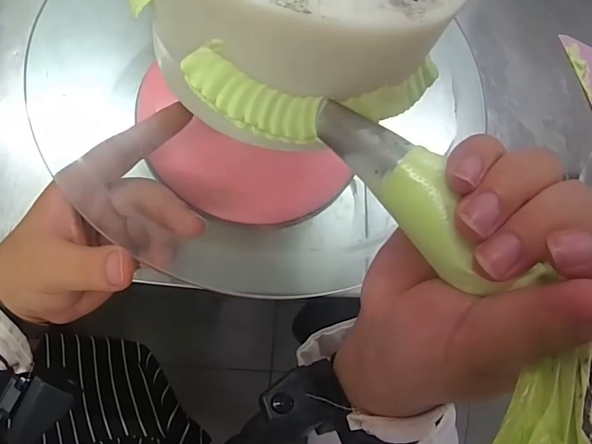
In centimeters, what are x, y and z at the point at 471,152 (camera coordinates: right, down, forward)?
(6.0, -2.2, 14.0)

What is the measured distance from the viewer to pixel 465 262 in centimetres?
13.4

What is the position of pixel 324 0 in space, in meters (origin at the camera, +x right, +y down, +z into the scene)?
(0.012, -0.072, 0.132)

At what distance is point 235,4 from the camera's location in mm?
129

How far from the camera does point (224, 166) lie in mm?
272

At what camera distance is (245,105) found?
0.169m

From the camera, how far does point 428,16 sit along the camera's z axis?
141 millimetres

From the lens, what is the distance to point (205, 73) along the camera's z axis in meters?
0.162

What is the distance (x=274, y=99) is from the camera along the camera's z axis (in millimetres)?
170

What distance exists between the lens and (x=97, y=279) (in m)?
0.190

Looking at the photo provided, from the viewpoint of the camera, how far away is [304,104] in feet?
0.566

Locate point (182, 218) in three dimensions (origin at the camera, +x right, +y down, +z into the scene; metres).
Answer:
(-0.057, -0.002, 0.217)
